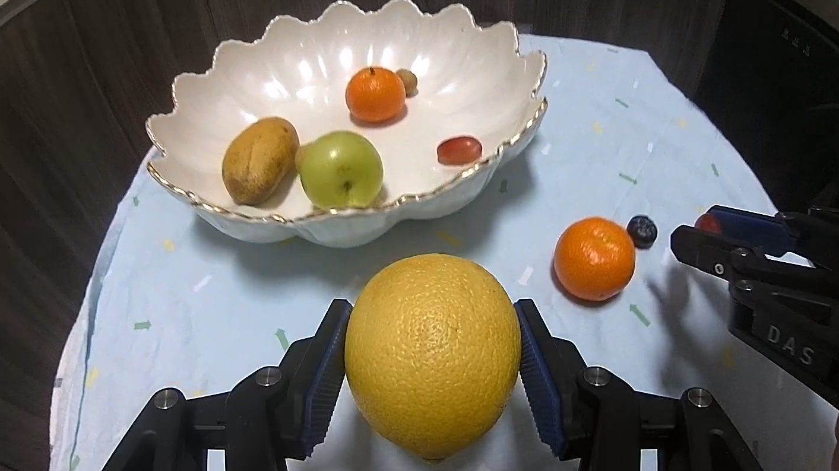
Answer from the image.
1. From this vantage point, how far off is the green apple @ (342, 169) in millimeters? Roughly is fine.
191
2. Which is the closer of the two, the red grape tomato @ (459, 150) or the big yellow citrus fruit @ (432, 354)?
big yellow citrus fruit
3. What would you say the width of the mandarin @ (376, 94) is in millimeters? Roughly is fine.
47
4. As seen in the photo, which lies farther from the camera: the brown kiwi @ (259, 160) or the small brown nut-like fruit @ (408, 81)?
small brown nut-like fruit
